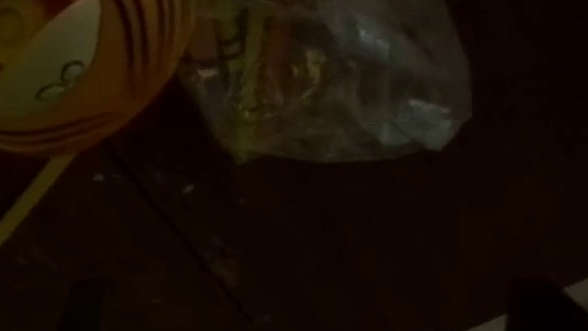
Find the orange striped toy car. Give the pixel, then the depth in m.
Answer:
[124,58], 0.194 m

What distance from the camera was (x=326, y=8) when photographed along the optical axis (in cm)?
22.0

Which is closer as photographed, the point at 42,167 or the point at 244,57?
the point at 244,57

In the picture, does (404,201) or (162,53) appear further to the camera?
(404,201)

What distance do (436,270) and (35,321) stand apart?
0.661 feet

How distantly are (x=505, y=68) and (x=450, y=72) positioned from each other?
66 millimetres

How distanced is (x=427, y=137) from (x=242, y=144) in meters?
0.064

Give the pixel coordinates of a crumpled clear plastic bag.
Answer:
[360,69]

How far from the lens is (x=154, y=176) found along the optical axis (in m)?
0.300

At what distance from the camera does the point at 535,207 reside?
381 mm

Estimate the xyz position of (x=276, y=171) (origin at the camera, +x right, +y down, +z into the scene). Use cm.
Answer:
(-0.8, 0.2, 31.7)

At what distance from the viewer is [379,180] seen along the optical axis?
1.113 ft

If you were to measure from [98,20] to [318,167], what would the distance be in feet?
0.512

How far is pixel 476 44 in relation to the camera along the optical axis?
12.05 inches

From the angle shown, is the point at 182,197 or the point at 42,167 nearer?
the point at 42,167

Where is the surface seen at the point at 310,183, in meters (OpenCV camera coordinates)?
(0.006, 0.008, 0.329)

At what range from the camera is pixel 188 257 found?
1.101 feet

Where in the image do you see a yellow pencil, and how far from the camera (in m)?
(2, 234), 0.293 m

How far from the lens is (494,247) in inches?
15.45

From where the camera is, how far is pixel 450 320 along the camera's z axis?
0.425 meters
